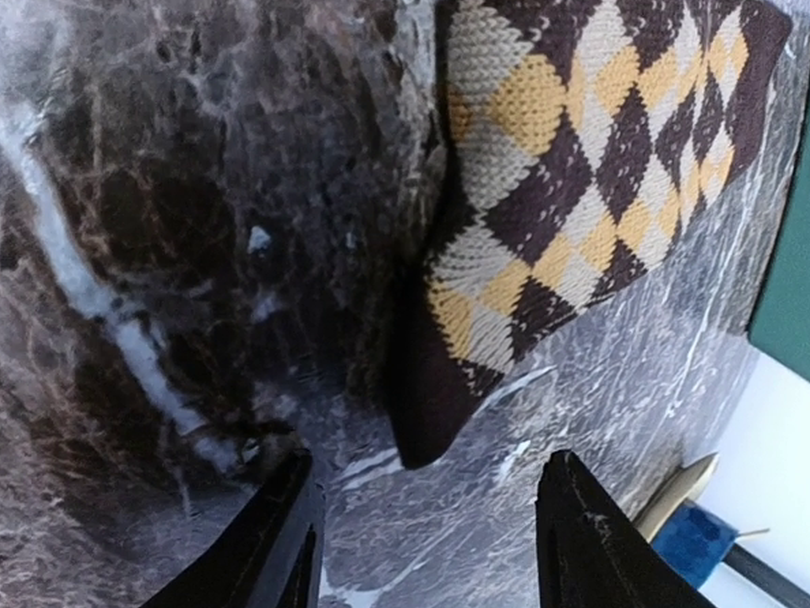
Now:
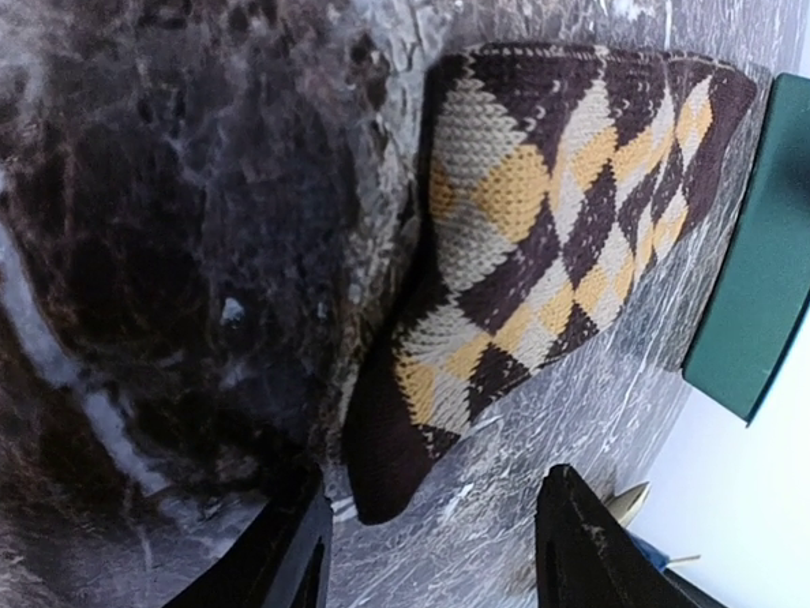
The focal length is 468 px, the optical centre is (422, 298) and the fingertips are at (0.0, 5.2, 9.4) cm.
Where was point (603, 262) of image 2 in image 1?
[644, 195]
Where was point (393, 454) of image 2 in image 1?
[431, 390]
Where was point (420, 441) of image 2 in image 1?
[460, 377]
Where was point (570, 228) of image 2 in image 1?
[601, 152]
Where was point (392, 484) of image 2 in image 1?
[433, 422]
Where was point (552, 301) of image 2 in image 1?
[593, 235]
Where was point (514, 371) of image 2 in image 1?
[559, 309]
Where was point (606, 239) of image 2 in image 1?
[644, 171]
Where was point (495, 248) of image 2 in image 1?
[516, 162]
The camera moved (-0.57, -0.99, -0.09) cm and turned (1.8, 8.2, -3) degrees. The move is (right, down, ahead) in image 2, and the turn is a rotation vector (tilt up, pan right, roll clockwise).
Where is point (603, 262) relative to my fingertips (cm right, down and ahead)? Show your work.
In image 1: (644, 195)
Lens distortion: too large to triangulate
Estimated depth ≈ 12.0 cm
Right of the camera ≈ 4.9 cm
Down from the camera ≈ -1.0 cm
From the fingertips = (right, down, depth) − fingertips = (4.9, -1.0, 12.0) − (0.0, 5.2, 9.4) = (4.9, -6.2, 2.6) cm
Between the fingers? no
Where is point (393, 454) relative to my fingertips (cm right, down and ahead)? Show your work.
In image 1: (431, 390)
Lens distortion: too large to triangulate
Estimated depth ≈ 8.7 cm
Right of the camera = (x − centre x) × depth ÷ focal length = (393 − 422) × 8.7 ÷ 468 = -0.5 cm
Down from the camera = (y − centre y) × depth ÷ focal length = (454 − 298) × 8.7 ÷ 468 = 2.9 cm
From the fingertips = (right, down, depth) − fingertips = (-0.5, 2.9, 8.7) − (0.0, 5.2, 9.4) = (-0.5, -2.3, -0.7) cm
Between the fingers? no
